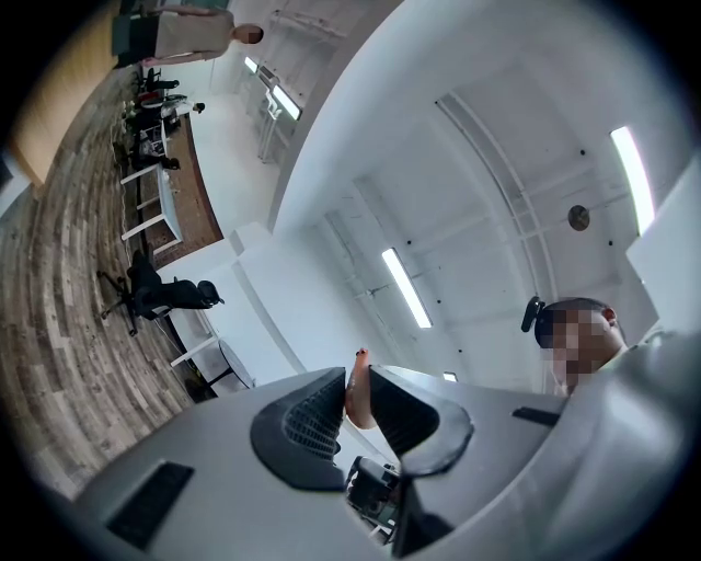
Estimate the distance from the camera to the point at column 219, row 391. Use m.
1.89 m
Identify whichever of the point at column 225, row 238 and the point at column 388, row 334 lies farther from the camera.
the point at column 388, row 334
Compute the depth of the point at column 334, row 191 in camera coordinates. Use m.
2.38 m
Which one is closer to the lens, the point at column 336, row 298 or the point at column 359, row 152, in this image?
the point at column 359, row 152
Need depth of the point at column 374, row 236 from the camera. Use m.
2.68 m
How far is it from the point at column 388, row 334 over to the point at column 334, row 191 in m?
2.85 m
